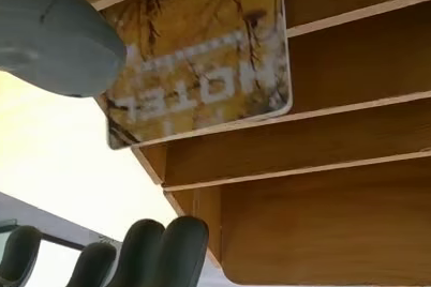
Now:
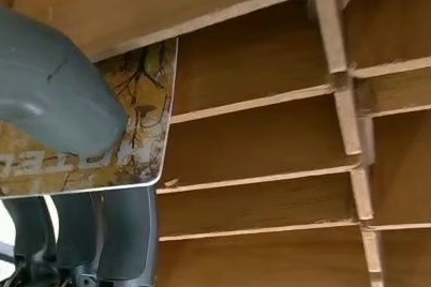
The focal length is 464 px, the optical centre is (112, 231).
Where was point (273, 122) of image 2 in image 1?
[377, 40]
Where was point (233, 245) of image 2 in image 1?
[309, 190]
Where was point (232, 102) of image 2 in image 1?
[343, 10]
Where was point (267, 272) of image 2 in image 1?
[349, 216]
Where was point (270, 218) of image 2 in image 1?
[368, 149]
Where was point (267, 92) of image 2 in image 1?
out of view
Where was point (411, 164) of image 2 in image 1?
out of view
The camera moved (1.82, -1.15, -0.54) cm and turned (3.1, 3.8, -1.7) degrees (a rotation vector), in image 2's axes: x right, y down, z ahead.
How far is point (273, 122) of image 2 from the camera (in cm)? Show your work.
Match in image 1: (377, 40)
Lens distortion: small
With the camera's turn undone = (377, 40) rotated by (-3.1, -3.8, 1.7) degrees = (338, 82)
Shift in x = 338 - 273 = 65 px
Pixels from centre = 338 - 112 = 226 px
Depth = (focal length · move right - pixels from centre · move ahead) / shift = (464 · 1.82 - 226 · (-0.54)) / 65 = (844.48 - (-122.04)) / 65 = 966.52 / 65 = 14.9 cm
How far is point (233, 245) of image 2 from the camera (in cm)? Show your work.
Match in image 1: (309, 190)
Lens distortion: small
With the camera's turn undone = (309, 190) rotated by (-3.1, -3.8, 1.7) degrees = (274, 221)
Shift in x = 274 - 233 = 41 px
Pixels from centre = 274 - 112 = 162 px
Depth = (focal length · move right - pixels from centre · move ahead) / shift = (464 · 1.82 - 162 · (-0.54)) / 41 = (844.48 - (-87.48)) / 41 = 931.96 / 41 = 22.7 cm
